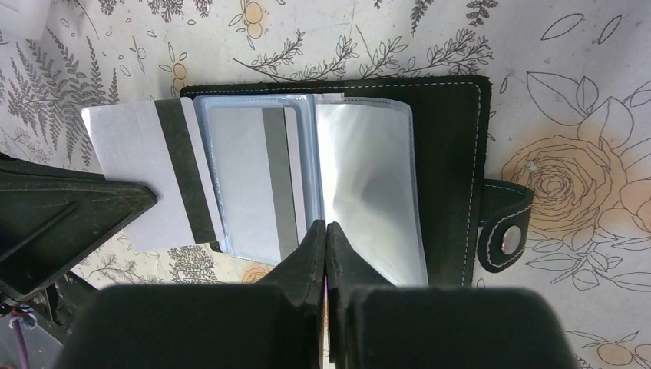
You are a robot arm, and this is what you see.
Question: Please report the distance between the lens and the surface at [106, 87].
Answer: about 22.1 cm

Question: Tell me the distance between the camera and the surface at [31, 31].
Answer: about 18.9 cm

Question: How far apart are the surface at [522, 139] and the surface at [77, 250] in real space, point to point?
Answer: about 22.3 cm

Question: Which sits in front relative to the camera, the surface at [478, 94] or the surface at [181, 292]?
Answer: the surface at [181, 292]

